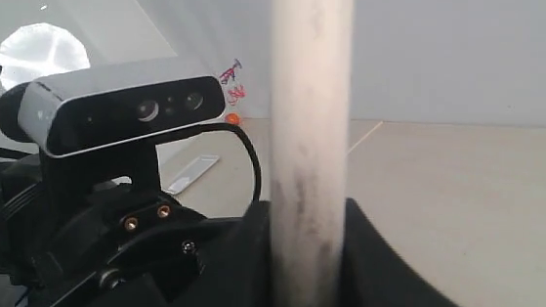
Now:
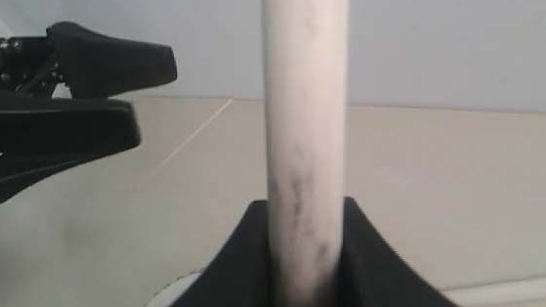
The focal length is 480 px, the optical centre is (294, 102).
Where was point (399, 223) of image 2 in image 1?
out of view
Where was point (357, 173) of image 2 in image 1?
[532, 201]
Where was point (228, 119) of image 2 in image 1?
[379, 143]
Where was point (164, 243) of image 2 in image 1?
hidden
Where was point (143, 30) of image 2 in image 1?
hidden
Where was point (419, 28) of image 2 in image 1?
out of view
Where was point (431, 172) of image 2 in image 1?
out of view
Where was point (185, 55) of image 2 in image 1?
hidden
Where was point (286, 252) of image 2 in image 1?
moved
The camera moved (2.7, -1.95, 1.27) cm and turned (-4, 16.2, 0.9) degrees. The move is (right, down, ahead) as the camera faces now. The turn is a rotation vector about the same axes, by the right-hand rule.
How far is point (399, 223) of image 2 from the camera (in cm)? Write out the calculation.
Same point in image 1: out of view, so can't triangulate
Depth ≈ 49.5 cm
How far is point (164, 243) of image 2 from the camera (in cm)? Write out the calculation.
Same point in image 1: hidden, so can't triangulate
Depth ≈ 67.0 cm
